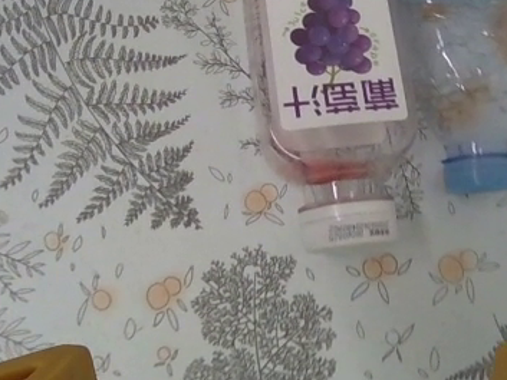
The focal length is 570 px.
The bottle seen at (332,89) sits 0.153 m from the gripper's fingertips.
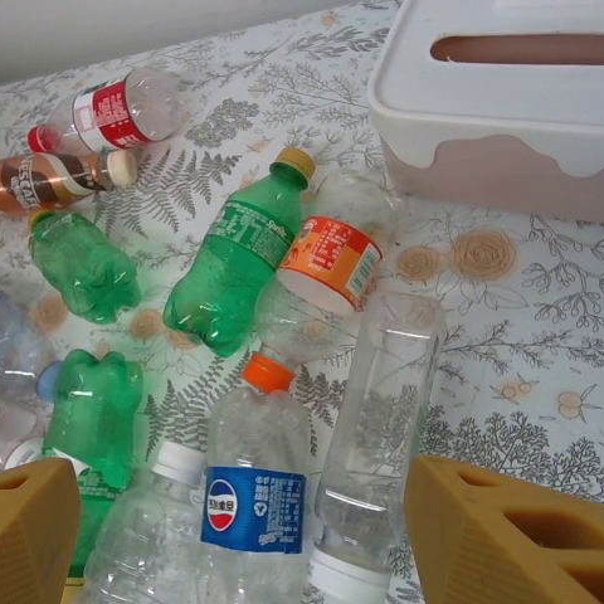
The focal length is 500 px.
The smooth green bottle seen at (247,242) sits 0.249 m from the gripper's fingertips.
